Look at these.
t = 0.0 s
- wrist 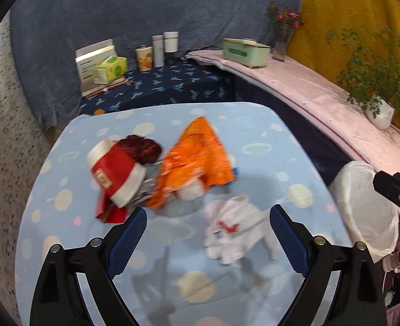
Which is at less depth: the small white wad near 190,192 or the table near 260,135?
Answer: The small white wad is in front.
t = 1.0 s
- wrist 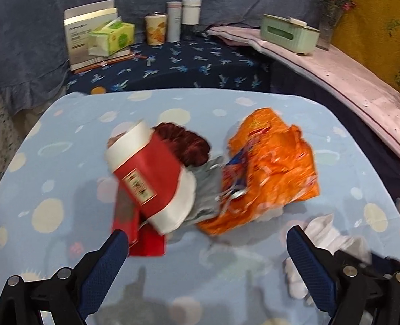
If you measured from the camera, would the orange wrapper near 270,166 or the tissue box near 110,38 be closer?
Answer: The orange wrapper is closer to the camera.
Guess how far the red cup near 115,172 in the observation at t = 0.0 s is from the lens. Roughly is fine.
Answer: Estimated at 205 millimetres.
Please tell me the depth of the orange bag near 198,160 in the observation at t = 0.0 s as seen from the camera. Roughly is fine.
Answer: 183 millimetres, roughly.
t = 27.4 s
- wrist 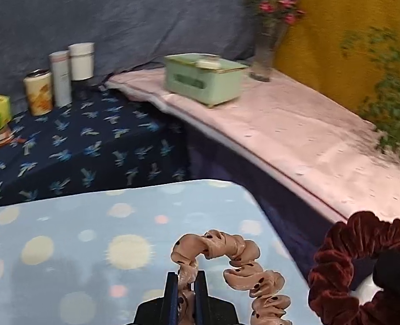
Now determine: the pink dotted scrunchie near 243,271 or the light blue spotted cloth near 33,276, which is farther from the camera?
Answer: the light blue spotted cloth
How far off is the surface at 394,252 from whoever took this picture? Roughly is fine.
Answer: Roughly 106 millimetres.
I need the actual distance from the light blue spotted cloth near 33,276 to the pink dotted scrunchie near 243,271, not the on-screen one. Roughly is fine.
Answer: My estimate is 304 millimetres.
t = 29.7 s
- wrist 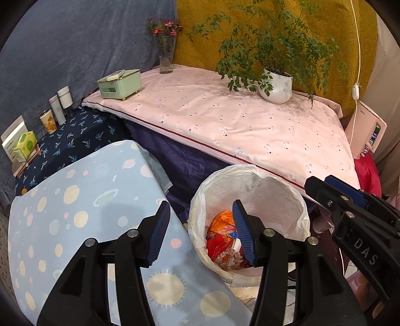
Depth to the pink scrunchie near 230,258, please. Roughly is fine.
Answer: The pink scrunchie near 230,258 sits about 348 millimetres away.
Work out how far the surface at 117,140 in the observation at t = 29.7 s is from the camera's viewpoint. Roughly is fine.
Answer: Depth: 756 millimetres.
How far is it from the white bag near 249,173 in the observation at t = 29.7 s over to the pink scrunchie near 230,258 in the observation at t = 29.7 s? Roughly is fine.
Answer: Just about 232 millimetres.
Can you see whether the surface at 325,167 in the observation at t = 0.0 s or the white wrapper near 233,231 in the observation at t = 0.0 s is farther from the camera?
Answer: That's the surface at 325,167 in the observation at t = 0.0 s.
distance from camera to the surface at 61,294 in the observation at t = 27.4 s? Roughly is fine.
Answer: Close to 267 millimetres.
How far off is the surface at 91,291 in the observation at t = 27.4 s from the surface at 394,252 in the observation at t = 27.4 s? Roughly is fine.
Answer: Close to 314 millimetres.
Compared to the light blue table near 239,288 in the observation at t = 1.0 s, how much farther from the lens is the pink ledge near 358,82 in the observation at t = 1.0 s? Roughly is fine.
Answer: The gap is 379 millimetres.
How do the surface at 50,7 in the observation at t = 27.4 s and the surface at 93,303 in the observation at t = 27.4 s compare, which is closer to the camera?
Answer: The surface at 93,303 in the observation at t = 27.4 s sits closer.
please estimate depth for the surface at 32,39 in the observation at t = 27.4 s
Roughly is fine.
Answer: Depth: 657 millimetres.
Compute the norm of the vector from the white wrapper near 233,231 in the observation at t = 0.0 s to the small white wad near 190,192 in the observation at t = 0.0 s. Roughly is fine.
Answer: Straight line: 82 millimetres.
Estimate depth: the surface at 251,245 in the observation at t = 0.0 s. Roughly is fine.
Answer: It's 203 millimetres away.
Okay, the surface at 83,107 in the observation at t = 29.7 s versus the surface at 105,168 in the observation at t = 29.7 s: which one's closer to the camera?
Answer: The surface at 105,168 in the observation at t = 29.7 s is closer.
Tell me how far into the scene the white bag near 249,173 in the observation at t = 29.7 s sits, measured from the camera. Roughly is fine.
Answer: Somewhere near 341 millimetres.
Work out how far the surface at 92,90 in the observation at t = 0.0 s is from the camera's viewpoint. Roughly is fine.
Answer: Around 561 millimetres.
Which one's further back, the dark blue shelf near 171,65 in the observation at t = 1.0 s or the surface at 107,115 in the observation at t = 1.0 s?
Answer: Farther: the dark blue shelf near 171,65 in the observation at t = 1.0 s
